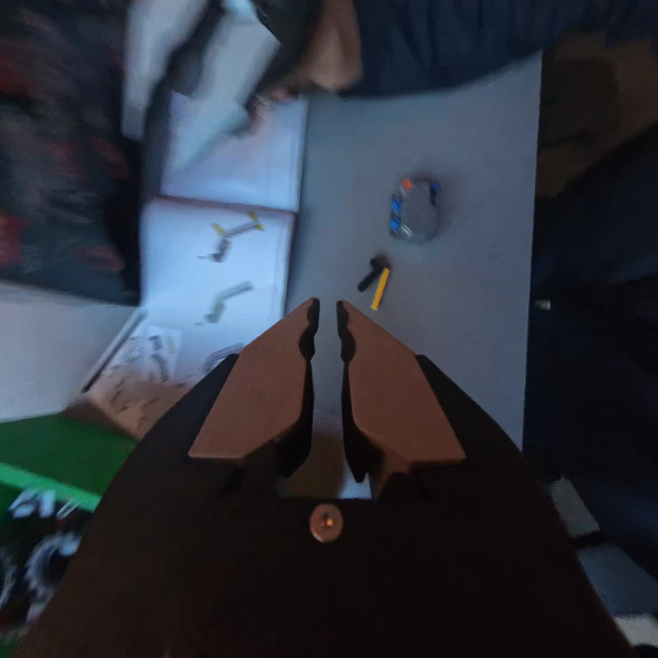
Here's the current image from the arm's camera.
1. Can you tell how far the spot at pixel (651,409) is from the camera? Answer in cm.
20.7 cm
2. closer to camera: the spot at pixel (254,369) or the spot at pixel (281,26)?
the spot at pixel (254,369)
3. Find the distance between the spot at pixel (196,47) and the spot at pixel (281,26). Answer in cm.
6.1 cm
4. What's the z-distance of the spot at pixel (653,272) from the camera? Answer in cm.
21.8 cm
